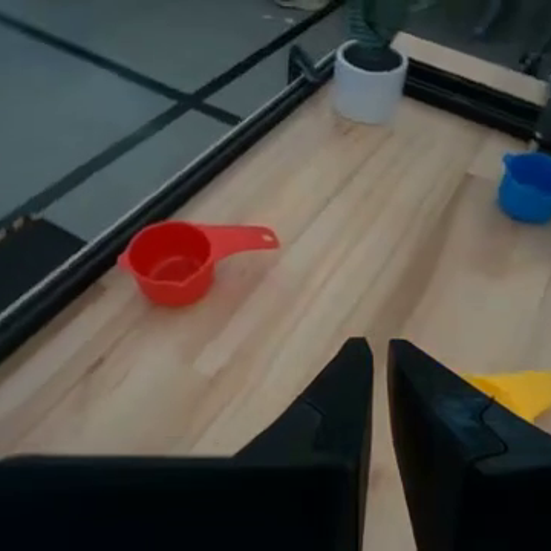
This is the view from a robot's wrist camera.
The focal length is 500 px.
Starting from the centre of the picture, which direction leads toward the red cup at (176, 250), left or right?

left

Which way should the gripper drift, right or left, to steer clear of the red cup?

right

